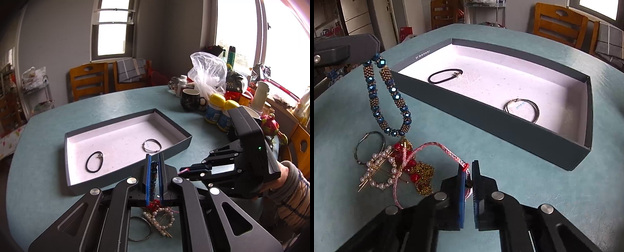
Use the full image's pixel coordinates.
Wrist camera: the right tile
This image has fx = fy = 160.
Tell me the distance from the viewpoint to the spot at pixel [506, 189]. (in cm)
13 centimetres
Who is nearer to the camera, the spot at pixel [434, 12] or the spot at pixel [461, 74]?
The spot at pixel [461, 74]
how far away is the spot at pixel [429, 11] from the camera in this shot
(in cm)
202 centimetres
